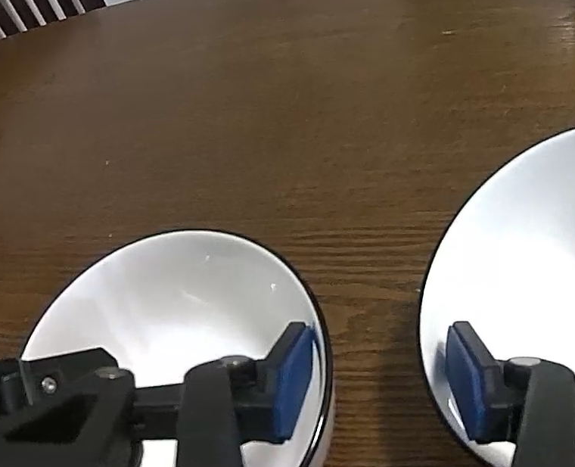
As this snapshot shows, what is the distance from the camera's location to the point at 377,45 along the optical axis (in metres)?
0.352

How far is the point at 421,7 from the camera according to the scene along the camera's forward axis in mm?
370

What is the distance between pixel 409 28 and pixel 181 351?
266 millimetres

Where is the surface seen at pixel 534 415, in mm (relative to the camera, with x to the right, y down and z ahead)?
(36, 28, 75)

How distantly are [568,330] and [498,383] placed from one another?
9.2 cm

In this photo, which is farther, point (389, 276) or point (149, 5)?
point (149, 5)

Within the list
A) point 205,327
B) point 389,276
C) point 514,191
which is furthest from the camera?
point 389,276

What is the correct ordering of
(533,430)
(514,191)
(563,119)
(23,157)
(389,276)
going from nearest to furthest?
(533,430)
(514,191)
(389,276)
(563,119)
(23,157)

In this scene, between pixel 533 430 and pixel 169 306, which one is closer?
pixel 533 430

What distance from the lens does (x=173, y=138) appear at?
347 millimetres

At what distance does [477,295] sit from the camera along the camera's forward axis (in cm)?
16.2

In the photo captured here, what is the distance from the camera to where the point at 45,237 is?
0.325 m

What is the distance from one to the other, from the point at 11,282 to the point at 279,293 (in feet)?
0.696

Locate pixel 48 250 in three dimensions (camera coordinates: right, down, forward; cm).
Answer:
(-14.4, 1.1, 31.5)

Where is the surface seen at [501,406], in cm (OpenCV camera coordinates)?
(3.7, 3.1, 9.1)

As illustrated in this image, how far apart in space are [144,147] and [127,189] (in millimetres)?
35

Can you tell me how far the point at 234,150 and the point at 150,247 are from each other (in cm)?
13.1

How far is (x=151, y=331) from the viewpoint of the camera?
0.673ft

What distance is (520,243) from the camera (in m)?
0.169

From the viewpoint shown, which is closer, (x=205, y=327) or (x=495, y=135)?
(x=205, y=327)

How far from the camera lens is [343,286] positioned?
0.243m

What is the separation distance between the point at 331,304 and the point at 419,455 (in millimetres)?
76

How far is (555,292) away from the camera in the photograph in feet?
0.561
